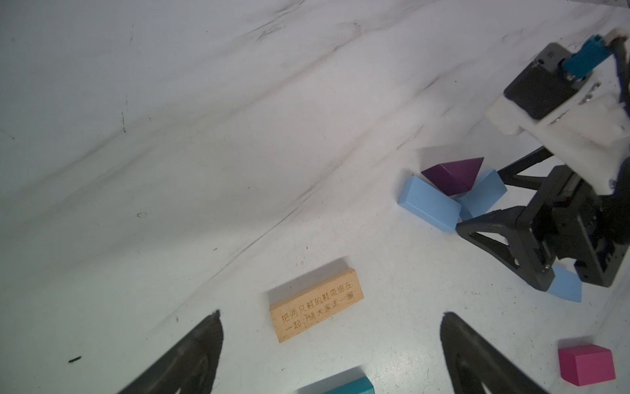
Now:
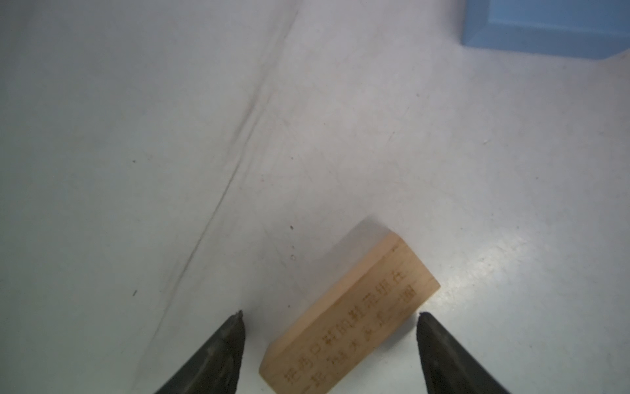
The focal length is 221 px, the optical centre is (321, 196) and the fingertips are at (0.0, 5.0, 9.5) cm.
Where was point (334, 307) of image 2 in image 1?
[316, 290]
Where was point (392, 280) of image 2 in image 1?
[345, 287]
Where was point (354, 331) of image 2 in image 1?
[322, 305]
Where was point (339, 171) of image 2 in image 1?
[336, 231]
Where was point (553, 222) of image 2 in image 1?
[416, 291]
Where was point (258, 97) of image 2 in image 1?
[315, 186]
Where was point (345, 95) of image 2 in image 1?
[349, 202]
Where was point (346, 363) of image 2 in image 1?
[313, 320]
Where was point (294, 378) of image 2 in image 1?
[286, 319]
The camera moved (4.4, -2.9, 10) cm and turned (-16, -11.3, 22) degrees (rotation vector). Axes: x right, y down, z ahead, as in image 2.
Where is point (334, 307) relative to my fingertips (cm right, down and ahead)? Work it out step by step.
In image 1: (316, 290)
Lens distortion: small
Without the rotation = (316, 290) rotated by (16, 11.3, -22) degrees = (381, 213)
Shift in y = 213 - 307 = -94 px
Pixels from centre = 213 - 196 = 17 px
Depth = (focal length · move down - pixels from centre · move ahead) / shift = (221 · (-2.9) - 17 · 10) / (-94) = (-640.9 - 170) / (-94) = -810.9 / (-94) = 8.6 cm
Right of the camera ≈ 0.5 cm
Down from the camera ≈ 4.1 cm
Offset = (right, down, depth) - fingertips = (0.5, 4.1, 8.6) - (0.0, 5.0, 9.5) = (0.5, -0.9, -0.9) cm
Between the fingers? maybe
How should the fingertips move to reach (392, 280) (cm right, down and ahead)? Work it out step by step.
In image 1: (345, 287)
Lens distortion: small, but non-square pixels can throw off triangulation
Depth by eye ≈ 8.2 cm
Right of the camera ≈ 2.6 cm
Down from the camera ≈ 2.9 cm
Offset = (right, down, depth) - fingertips = (2.6, 2.9, 8.2) - (0.0, 5.0, 9.5) = (2.6, -2.1, -1.3) cm
Between the fingers? no
